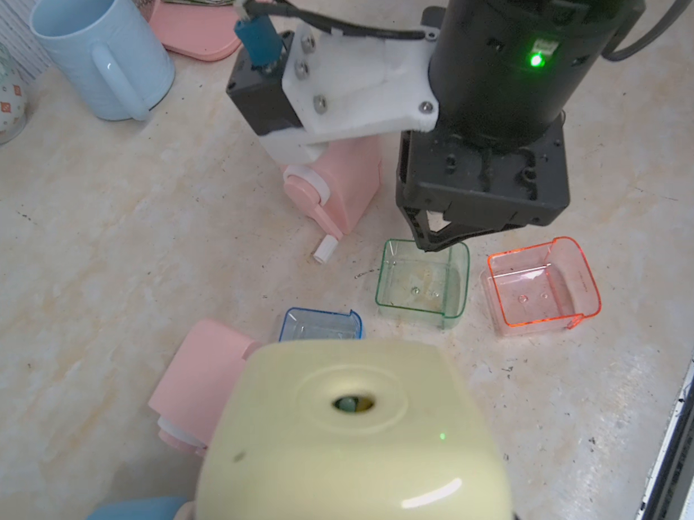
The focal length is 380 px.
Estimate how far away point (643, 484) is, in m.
0.222
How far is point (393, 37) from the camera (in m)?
0.160
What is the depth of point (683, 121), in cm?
31.6
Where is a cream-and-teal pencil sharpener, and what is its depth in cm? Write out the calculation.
Pixel: (355, 489)
Opposite edges: (203, 468), (503, 468)
Apparent size = 503 - 203 = 300 px
Real size: about 4.6 cm
Distance = focal length * real size / apparent size = 380 * 4.6 / 300 = 5.8 cm
